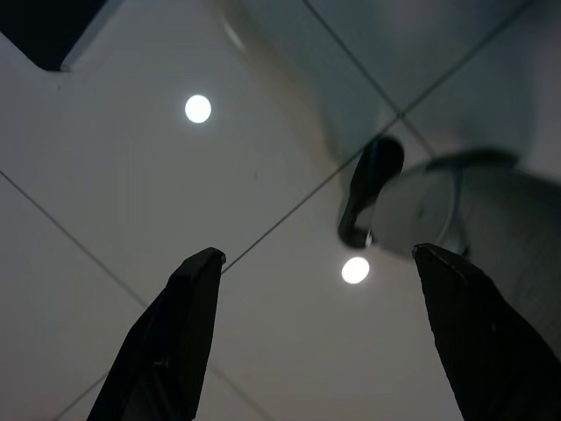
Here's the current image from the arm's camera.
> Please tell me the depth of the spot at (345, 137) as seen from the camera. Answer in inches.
Close to 21.7 in.
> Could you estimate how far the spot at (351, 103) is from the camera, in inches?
21.1 in from the camera.
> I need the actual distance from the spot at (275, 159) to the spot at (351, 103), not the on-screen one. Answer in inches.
It's about 5.6 in.
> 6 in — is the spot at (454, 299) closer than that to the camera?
Yes.
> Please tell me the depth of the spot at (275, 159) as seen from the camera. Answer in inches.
Roughly 22.1 in from the viewpoint.
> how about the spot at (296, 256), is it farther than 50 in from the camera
No.
